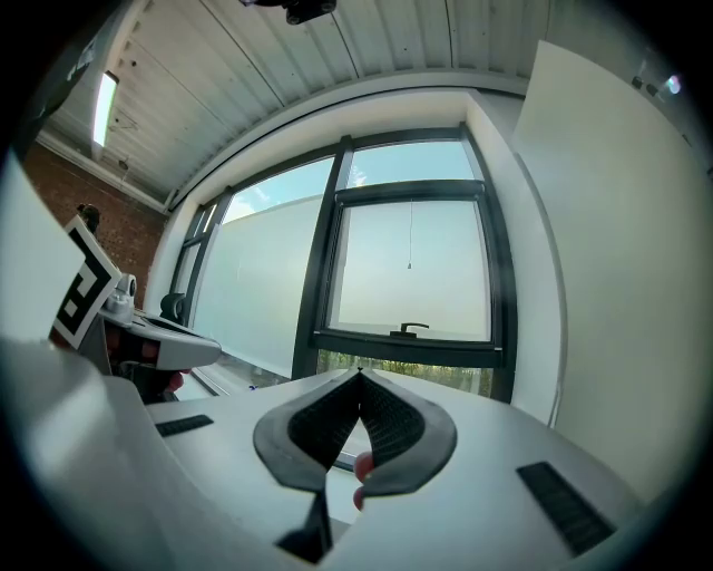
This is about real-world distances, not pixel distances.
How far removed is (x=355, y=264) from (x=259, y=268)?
2.482ft

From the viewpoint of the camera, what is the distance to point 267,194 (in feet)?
4.510

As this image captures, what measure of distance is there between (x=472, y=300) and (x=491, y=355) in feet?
0.841

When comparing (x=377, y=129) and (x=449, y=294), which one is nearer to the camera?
(x=449, y=294)

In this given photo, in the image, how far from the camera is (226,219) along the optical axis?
1571mm

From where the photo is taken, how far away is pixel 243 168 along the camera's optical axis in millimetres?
1448

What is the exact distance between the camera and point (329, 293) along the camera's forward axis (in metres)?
0.867

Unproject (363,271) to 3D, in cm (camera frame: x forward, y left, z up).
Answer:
(89.3, -2.2, 7.7)

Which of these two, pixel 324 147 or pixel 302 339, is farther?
pixel 324 147

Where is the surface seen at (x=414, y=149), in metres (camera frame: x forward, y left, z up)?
(1.034, -0.418, 1.026)

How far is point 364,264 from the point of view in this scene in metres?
0.900

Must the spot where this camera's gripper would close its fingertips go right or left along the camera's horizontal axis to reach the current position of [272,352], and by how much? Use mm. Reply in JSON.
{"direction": "left", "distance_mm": 534}

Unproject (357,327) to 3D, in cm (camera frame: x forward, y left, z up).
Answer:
(82.6, 1.2, -20.7)

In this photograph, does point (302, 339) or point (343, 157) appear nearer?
point (302, 339)

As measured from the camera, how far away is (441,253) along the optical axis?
0.792m

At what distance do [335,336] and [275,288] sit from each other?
55.1cm

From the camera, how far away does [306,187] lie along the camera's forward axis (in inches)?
47.09

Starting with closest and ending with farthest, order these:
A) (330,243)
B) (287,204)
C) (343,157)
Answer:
(330,243) → (343,157) → (287,204)

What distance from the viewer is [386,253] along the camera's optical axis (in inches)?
34.66

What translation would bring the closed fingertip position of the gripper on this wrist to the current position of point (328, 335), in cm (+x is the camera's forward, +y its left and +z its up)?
(68.0, 14.5, -18.4)

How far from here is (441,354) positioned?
24.51 inches

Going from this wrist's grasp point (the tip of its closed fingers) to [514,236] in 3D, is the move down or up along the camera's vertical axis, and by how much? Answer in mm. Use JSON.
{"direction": "up", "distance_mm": 261}

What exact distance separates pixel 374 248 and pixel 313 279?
1.210 feet

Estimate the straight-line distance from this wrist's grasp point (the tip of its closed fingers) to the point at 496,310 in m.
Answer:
0.742

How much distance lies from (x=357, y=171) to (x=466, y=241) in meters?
0.917

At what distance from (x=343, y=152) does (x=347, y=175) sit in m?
0.205

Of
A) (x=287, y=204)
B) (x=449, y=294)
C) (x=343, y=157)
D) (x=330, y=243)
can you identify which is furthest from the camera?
(x=287, y=204)
